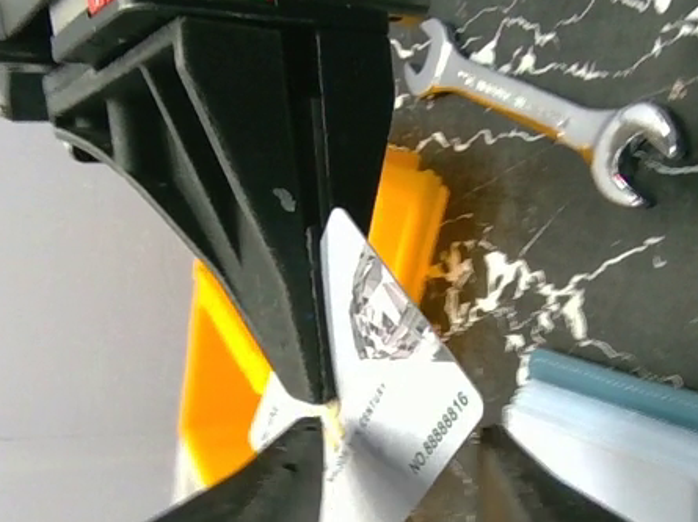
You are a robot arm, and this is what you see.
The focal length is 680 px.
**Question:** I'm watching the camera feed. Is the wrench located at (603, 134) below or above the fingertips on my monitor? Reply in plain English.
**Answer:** In the picture, the wrench located at (603, 134) is above the fingertips.

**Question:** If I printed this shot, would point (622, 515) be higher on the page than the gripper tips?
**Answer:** No.

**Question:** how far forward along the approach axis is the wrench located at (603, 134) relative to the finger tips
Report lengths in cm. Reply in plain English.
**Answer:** The wrench located at (603, 134) is 14 centimeters ahead.

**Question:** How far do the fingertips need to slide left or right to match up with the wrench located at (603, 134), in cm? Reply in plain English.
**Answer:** Close to 7 centimeters to the right.

